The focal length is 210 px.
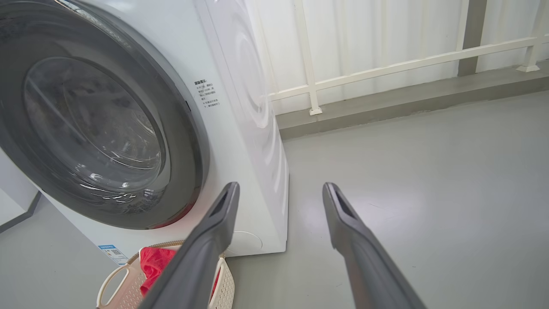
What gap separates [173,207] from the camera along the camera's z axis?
0.467m

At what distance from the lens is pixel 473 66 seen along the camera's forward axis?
1161 mm

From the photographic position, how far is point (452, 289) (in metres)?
0.440

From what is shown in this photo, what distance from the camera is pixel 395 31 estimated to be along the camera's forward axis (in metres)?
1.141

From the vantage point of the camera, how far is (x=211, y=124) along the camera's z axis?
39.5 cm

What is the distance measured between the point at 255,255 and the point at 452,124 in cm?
108.3

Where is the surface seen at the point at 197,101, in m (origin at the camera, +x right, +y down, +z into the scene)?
(-0.134, -0.123, 0.372)

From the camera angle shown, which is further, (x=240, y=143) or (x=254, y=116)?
(x=254, y=116)

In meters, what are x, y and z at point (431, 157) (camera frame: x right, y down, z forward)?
(0.630, -0.054, 0.827)

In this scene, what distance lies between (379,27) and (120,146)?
135.4cm

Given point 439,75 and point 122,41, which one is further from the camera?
point 439,75

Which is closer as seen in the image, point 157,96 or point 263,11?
point 157,96

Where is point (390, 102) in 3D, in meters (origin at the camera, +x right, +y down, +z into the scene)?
(0.665, -0.389, 1.191)

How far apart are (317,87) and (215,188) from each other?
1038mm

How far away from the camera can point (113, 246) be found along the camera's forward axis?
25.54 inches

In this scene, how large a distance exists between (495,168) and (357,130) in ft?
2.019

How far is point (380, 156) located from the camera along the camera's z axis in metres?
0.923

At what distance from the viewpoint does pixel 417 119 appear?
3.640 feet

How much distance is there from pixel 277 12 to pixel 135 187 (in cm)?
115.2

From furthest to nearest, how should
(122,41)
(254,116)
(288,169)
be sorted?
(288,169) → (254,116) → (122,41)

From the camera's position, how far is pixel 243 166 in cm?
44.3

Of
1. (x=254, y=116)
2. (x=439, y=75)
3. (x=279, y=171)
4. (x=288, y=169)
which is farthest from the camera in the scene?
(x=439, y=75)

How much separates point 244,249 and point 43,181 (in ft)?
1.713
